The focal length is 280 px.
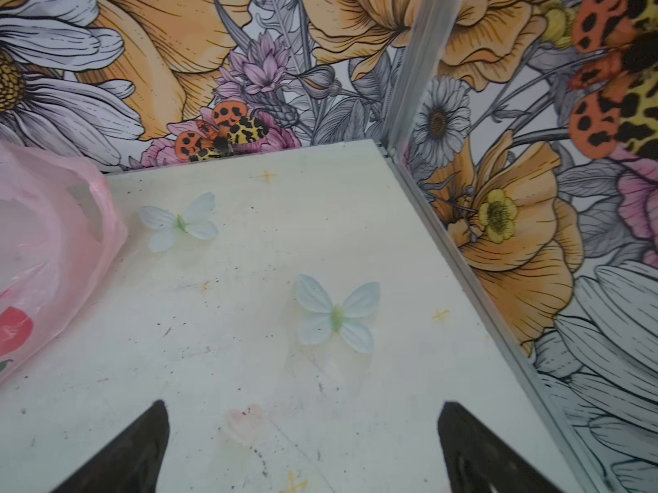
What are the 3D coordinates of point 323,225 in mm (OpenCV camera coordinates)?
(-11, -26, 392)

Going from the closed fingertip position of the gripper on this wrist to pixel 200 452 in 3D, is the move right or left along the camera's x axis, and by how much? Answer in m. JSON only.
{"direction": "left", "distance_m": 0.105}

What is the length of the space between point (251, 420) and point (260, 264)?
6.42 inches

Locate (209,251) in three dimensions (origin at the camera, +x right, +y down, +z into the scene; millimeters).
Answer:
(-156, 7, 345)

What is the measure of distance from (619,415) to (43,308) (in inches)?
21.71

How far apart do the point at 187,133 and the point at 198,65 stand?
0.319 ft

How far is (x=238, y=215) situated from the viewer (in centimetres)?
38.4

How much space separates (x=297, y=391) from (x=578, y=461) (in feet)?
0.98

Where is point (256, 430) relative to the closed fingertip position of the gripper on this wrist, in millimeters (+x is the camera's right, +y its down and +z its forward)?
(-58, 106, 154)

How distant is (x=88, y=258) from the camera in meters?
0.27

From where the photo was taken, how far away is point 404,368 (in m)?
0.30

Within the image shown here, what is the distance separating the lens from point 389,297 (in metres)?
0.34

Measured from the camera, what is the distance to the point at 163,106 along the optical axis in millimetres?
382

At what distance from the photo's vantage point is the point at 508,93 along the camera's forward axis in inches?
13.68

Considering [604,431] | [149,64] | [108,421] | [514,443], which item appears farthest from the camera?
[149,64]

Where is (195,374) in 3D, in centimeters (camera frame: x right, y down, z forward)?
(-13.6, 12.2, 26.4)

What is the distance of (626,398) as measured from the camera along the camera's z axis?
0.28 metres

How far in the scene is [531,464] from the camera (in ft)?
0.87

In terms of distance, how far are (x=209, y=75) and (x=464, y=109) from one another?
352 millimetres

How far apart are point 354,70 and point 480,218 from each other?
0.28 meters

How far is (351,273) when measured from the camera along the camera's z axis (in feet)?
1.16

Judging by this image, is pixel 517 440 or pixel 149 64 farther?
pixel 149 64

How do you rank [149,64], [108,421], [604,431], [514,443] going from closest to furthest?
[108,421] < [514,443] < [604,431] < [149,64]

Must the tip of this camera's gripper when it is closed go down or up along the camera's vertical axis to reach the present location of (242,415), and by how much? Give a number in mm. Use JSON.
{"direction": "down", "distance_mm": 96}

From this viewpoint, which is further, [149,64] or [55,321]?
[149,64]

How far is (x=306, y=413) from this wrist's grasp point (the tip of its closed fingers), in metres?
0.20

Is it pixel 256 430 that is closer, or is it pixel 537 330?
pixel 256 430
